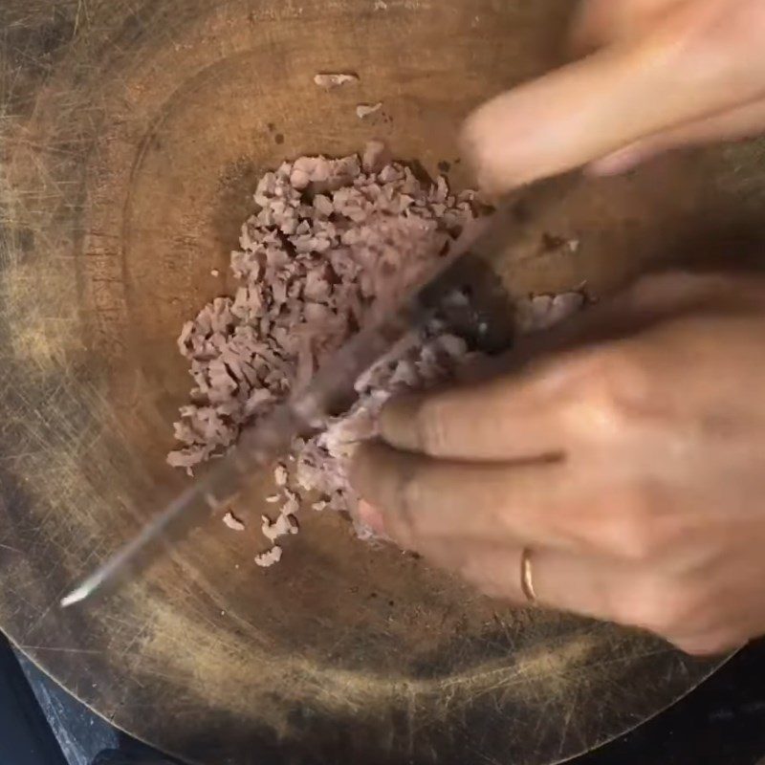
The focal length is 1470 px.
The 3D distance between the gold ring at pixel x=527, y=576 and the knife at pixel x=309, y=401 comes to 107mm.
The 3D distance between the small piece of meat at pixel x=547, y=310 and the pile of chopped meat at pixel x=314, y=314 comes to 72mm.
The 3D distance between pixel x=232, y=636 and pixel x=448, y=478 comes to 116mm.
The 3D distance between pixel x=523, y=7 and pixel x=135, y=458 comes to 181mm.
